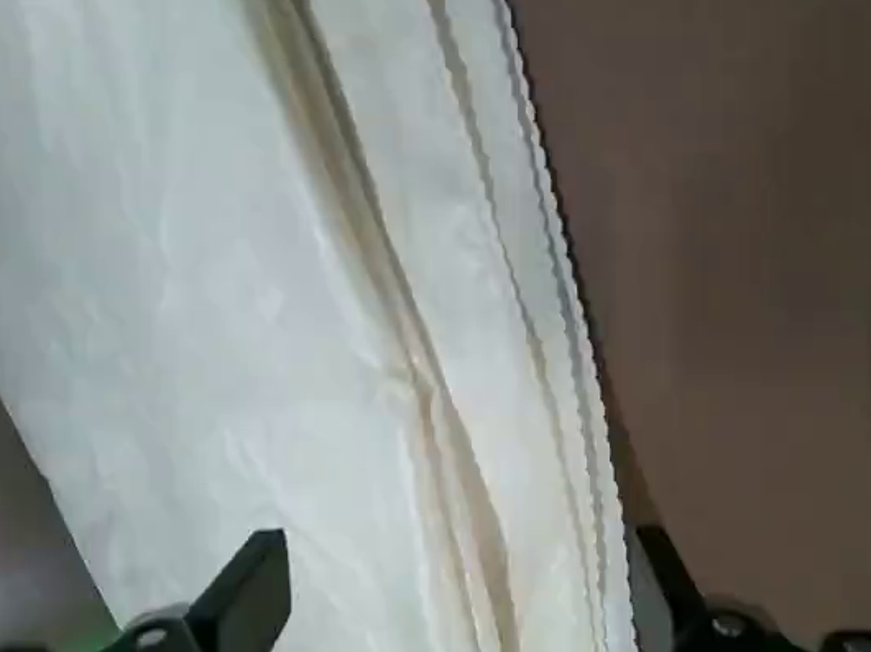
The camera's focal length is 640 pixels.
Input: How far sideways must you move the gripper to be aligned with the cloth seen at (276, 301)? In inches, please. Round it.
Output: 3 in to the left
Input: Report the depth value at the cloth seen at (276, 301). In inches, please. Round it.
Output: ~11 in
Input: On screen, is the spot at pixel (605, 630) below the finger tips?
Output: Yes
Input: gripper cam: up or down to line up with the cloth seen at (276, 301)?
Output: Up
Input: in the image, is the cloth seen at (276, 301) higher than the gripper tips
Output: Yes
